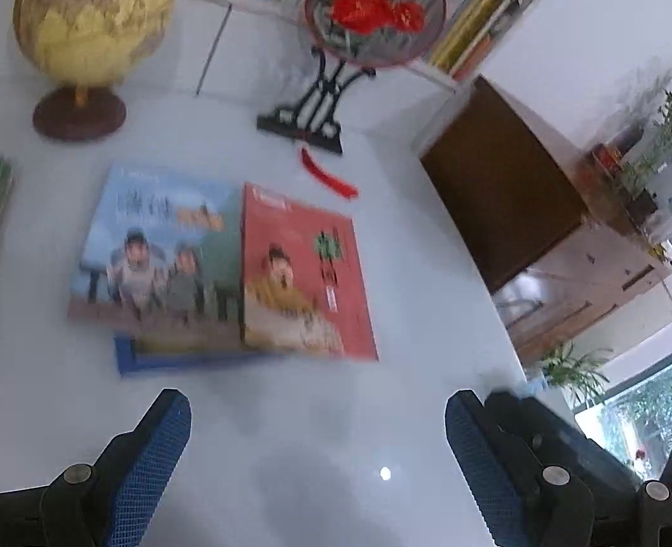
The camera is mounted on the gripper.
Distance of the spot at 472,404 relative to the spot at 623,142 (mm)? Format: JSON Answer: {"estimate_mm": 1367}
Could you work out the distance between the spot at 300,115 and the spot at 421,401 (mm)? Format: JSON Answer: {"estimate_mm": 481}
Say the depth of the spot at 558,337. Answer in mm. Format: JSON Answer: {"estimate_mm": 1409}
